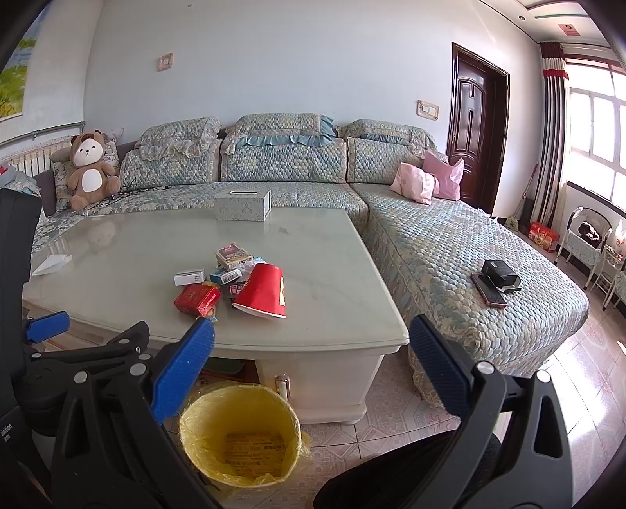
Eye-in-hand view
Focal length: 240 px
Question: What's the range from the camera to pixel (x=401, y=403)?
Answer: It's roughly 0.67 m from the lens.

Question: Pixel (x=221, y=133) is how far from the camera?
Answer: It's about 1.70 m away.

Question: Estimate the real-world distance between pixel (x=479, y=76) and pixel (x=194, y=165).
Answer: Close to 3.28 m.

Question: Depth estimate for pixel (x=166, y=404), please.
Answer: About 0.06 m from the camera.

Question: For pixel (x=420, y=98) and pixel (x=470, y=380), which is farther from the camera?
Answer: Farther: pixel (x=420, y=98)

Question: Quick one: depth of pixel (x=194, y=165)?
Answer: 1.54 m from the camera.

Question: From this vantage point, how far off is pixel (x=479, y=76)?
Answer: It's about 1.80 m away.

